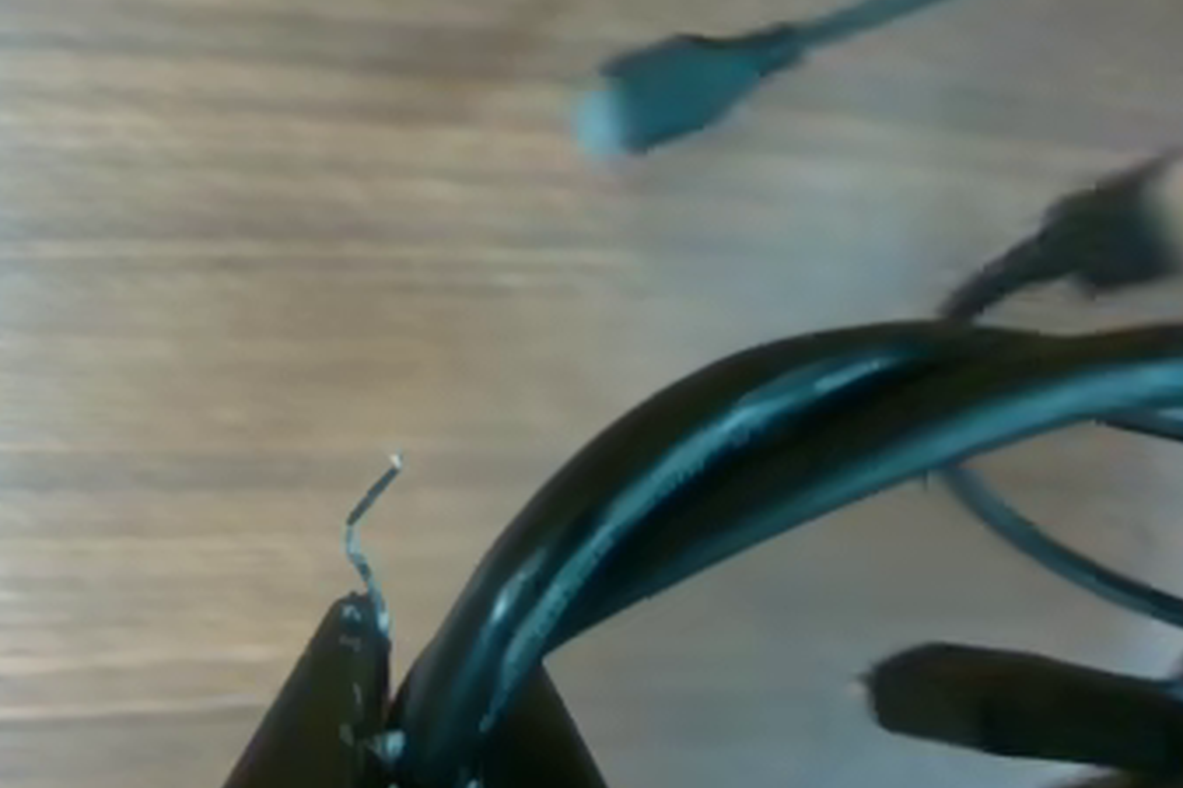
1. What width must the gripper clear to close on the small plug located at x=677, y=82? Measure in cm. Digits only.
2.5
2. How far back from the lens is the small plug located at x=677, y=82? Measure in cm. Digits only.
29.7
